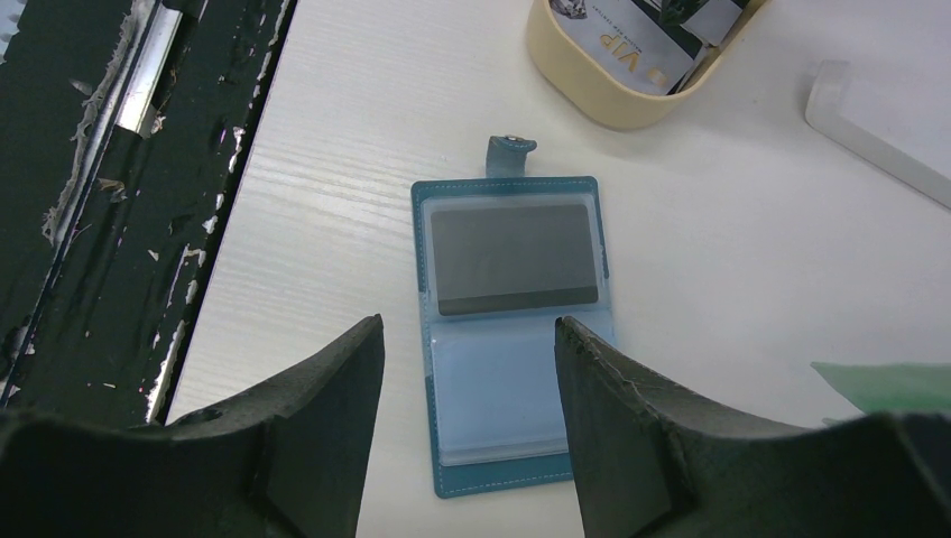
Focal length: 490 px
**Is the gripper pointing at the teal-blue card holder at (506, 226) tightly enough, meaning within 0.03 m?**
no

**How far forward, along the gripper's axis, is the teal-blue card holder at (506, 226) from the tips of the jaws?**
about 0.098 m

